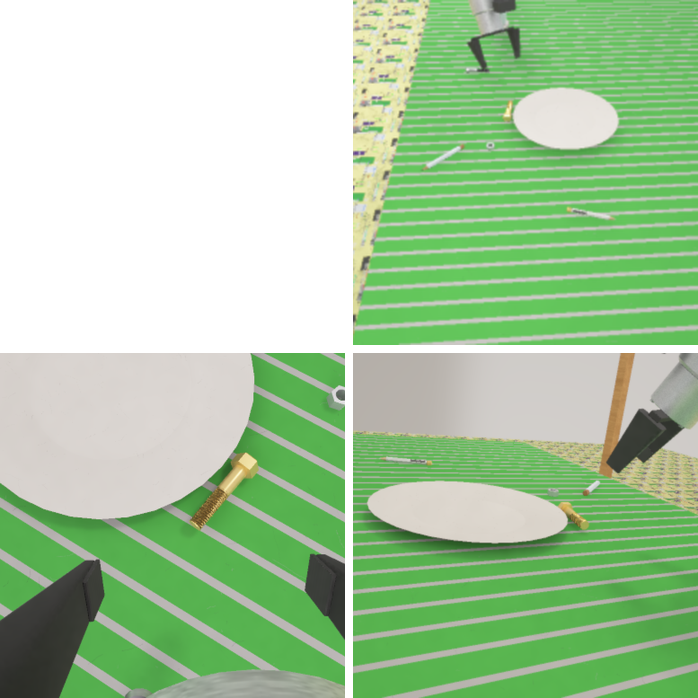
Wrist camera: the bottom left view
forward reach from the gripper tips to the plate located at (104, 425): 0.142 metres.
